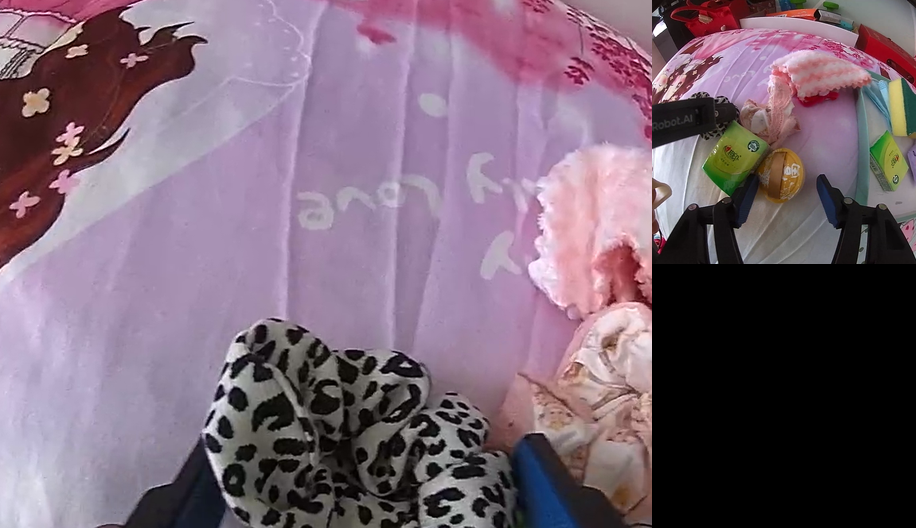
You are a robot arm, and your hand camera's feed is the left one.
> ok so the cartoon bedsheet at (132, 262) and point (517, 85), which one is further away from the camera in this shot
It's point (517, 85).
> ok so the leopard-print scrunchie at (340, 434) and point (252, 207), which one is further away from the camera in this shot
It's point (252, 207).
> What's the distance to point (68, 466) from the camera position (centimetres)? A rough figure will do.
11 cm, roughly.
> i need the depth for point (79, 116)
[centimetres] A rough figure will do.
Point (79, 116) sits about 16 cm away.
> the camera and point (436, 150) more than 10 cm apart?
yep
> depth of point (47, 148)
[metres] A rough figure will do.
Close to 0.15 m.
